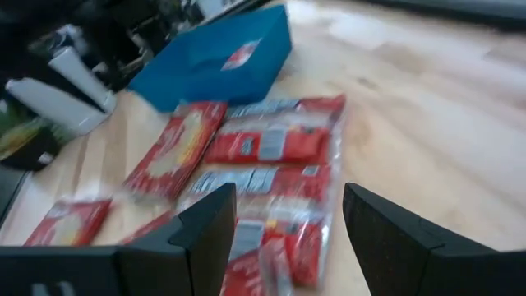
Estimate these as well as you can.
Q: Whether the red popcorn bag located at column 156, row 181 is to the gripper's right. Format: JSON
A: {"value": false}
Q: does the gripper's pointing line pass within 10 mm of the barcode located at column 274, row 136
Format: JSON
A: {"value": false}
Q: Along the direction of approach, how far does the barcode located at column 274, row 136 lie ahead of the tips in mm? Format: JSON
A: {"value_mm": 176}
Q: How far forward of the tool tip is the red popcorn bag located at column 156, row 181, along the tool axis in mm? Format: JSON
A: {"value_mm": 183}
